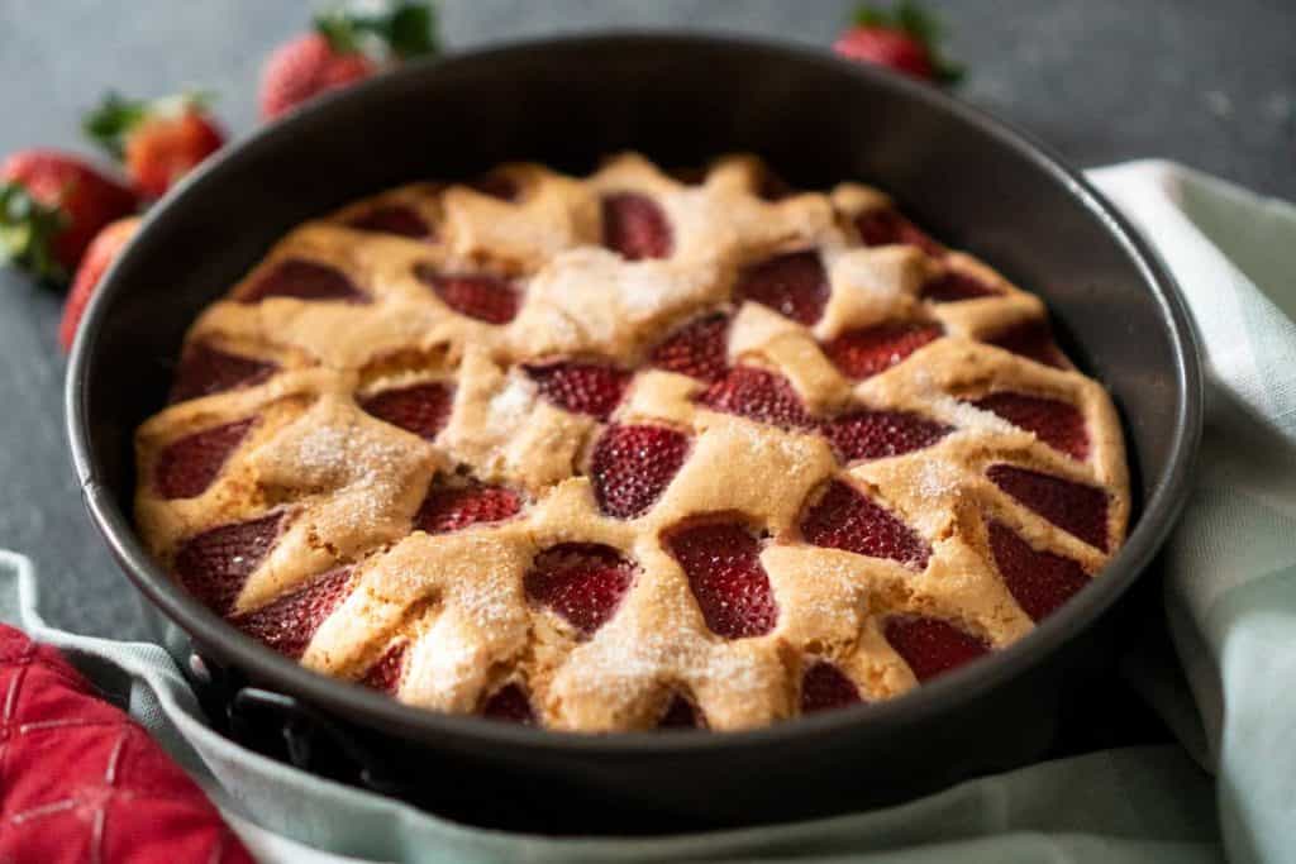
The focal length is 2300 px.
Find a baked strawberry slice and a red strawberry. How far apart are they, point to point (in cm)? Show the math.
Baked strawberry slice: at (861, 528), depth ≈ 48.7 cm
Red strawberry: at (156, 138), depth ≈ 61.8 cm
Offset in the image plane ≈ 20.3 cm
Depth offset = 61.8 − 48.7 = 13.1 cm
Total distance = √(offset in the image plane² + depth offset²) = √(20.3² + 13.1²) = 24.2 cm
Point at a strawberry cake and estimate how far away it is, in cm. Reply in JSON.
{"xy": [627, 449], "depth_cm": 49.9}
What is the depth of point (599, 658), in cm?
45.1
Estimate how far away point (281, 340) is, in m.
0.53
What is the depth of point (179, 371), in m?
0.53
